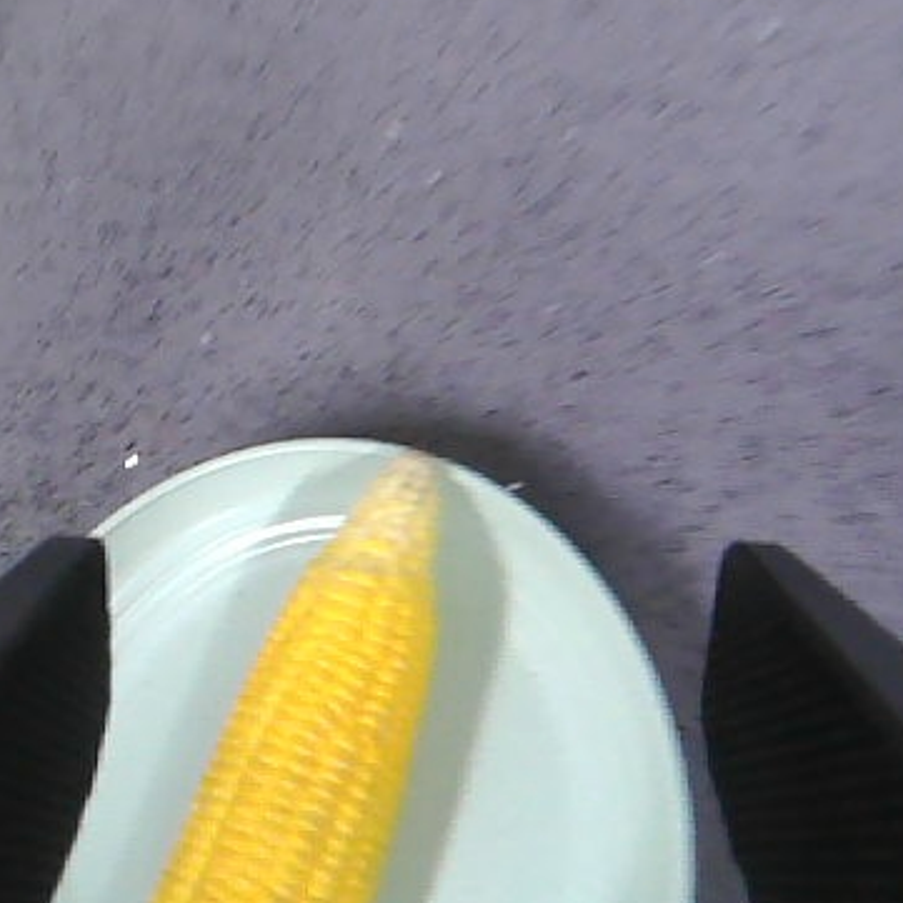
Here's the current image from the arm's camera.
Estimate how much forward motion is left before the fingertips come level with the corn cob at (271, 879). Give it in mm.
111 mm

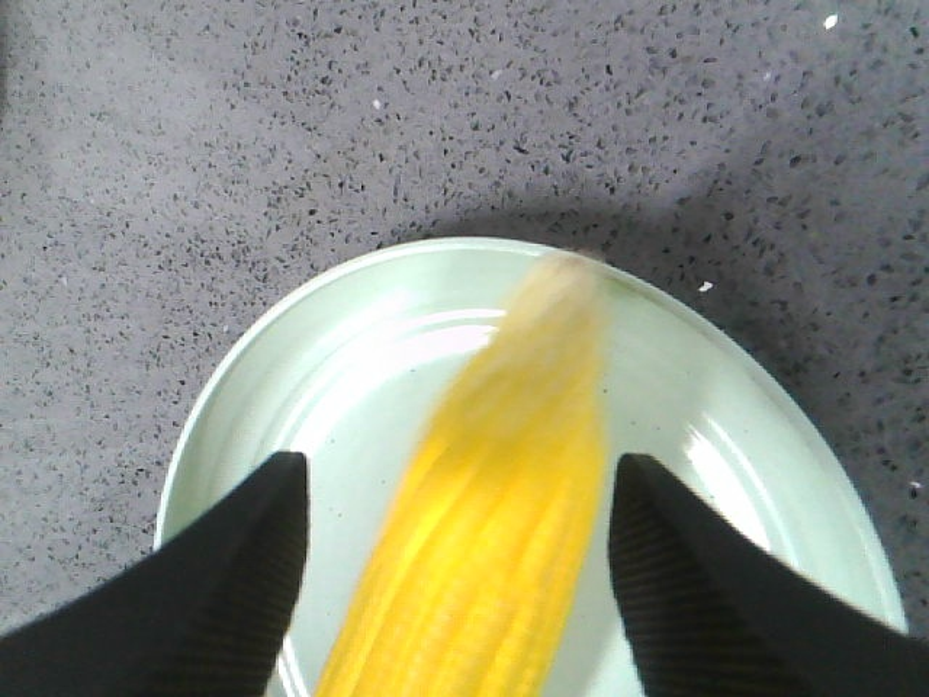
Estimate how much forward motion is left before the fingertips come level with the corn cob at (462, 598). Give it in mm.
22 mm

